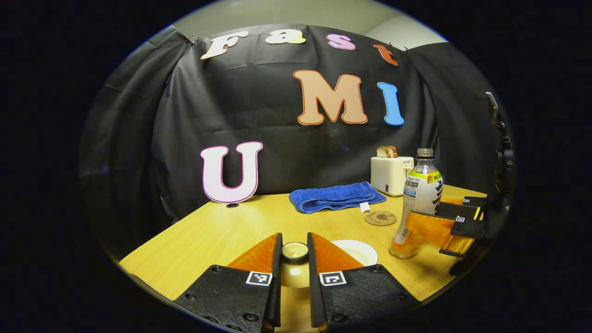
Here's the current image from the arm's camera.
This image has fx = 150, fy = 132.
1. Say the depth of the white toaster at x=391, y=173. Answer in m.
About 0.564 m.
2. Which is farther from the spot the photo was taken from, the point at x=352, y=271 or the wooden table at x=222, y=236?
The wooden table at x=222, y=236 sits farther back.
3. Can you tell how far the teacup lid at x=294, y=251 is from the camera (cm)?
Looks like 11.3 cm.
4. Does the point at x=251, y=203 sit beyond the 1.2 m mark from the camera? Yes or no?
no
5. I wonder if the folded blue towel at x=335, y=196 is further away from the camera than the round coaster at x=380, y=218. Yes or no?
yes
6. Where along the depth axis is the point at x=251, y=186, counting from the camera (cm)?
Somewhere near 63.7 cm.
